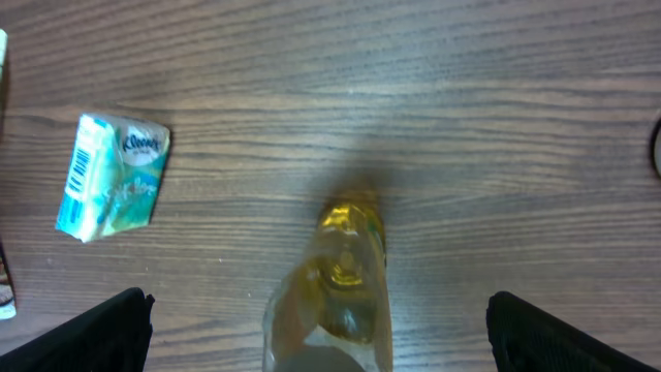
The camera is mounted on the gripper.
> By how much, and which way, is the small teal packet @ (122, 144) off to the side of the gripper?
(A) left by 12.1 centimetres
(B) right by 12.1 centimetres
(A)
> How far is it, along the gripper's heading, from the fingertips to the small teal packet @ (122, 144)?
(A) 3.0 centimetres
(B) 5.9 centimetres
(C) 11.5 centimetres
(C)
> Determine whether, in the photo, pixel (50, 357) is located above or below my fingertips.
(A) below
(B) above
(A)
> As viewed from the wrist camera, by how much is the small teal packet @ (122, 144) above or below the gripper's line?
Up by 1.1 centimetres
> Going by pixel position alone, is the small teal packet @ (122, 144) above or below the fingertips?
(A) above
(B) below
(A)
